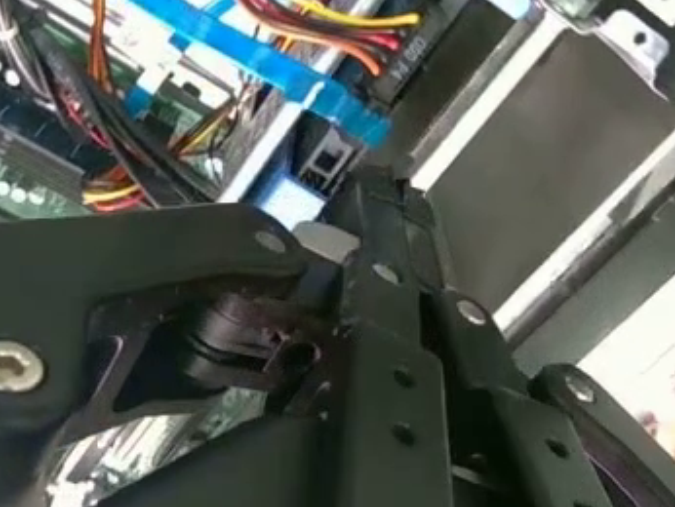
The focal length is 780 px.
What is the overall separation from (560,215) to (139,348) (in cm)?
17.9

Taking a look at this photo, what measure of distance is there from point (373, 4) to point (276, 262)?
0.332ft

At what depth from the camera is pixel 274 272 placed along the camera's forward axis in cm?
11.0

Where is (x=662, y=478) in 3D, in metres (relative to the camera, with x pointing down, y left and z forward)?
(0.030, -0.043, 0.103)

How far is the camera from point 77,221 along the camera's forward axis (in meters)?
0.093

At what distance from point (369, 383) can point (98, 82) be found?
0.236 metres

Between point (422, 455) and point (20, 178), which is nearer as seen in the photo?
point (422, 455)

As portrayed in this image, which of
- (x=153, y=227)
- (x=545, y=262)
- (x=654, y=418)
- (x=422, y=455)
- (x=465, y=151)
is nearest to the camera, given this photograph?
(x=422, y=455)

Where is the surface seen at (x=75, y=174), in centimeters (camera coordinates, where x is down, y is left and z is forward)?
(-3.5, 11.5, 33.9)

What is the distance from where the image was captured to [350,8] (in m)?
0.195

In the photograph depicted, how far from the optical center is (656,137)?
20.0 centimetres

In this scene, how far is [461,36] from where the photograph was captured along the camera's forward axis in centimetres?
19.0

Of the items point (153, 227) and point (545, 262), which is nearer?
point (153, 227)

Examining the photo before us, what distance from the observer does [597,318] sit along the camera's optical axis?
0.208m

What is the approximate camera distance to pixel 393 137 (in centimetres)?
20.4

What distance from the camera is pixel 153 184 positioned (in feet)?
0.930

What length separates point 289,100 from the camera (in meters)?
0.193

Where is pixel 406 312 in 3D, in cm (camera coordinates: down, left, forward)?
(0.9, -1.0, 11.6)

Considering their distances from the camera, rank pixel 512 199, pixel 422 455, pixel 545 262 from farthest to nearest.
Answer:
pixel 512 199, pixel 545 262, pixel 422 455

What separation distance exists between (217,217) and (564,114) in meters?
0.203

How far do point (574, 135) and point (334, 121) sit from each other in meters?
0.107

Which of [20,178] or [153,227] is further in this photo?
[20,178]

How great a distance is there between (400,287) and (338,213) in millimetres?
30
